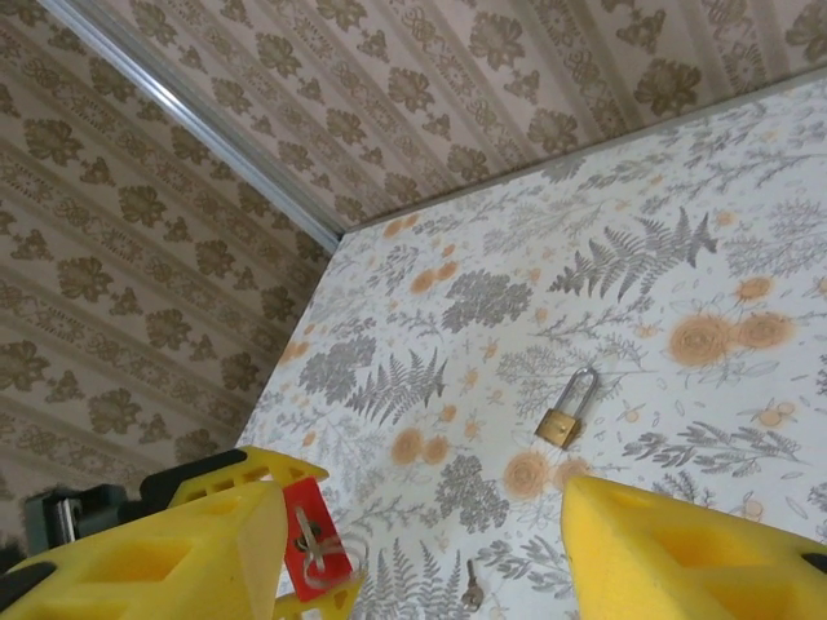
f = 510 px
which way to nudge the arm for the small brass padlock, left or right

right

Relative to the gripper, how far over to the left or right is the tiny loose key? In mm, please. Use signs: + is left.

-43

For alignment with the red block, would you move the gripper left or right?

left

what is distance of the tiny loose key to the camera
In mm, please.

390

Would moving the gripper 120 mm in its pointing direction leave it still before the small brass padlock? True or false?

True.

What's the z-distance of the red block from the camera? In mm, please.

180

